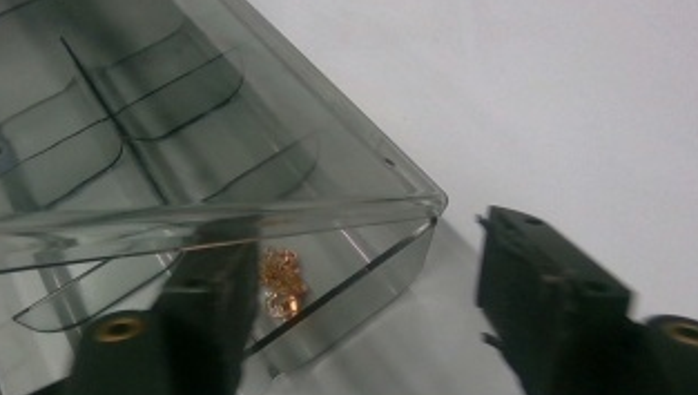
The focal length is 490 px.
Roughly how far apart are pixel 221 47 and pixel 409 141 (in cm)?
10.7

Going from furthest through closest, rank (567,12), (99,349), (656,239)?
1. (567,12)
2. (656,239)
3. (99,349)

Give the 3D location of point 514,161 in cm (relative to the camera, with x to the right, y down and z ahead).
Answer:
(6.7, -1.4, 20.2)

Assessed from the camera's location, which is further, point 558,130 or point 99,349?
point 558,130

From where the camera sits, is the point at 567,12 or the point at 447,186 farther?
the point at 567,12

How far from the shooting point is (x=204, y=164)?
204 millimetres

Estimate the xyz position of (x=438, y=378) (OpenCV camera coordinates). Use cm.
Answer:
(2.9, 5.9, 15.7)

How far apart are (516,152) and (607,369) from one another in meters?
0.140

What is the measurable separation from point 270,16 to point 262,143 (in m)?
0.085

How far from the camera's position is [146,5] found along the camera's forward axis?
0.230 m

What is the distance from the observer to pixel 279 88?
0.227 meters

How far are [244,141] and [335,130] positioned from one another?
4.0cm

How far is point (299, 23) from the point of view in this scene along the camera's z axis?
25.1cm

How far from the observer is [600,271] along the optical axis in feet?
0.258

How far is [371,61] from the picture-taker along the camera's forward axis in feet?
0.773

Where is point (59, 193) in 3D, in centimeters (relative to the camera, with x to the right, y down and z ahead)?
(-12.2, -0.2, 19.7)

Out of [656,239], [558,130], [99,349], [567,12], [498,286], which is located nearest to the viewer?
[99,349]

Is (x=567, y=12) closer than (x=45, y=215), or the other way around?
(x=45, y=215)

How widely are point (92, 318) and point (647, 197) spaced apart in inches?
8.39

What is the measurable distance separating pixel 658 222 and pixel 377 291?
11.1 centimetres

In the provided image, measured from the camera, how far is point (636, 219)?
0.614ft

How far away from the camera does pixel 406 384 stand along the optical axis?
0.156 meters

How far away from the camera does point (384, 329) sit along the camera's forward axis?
0.166 meters
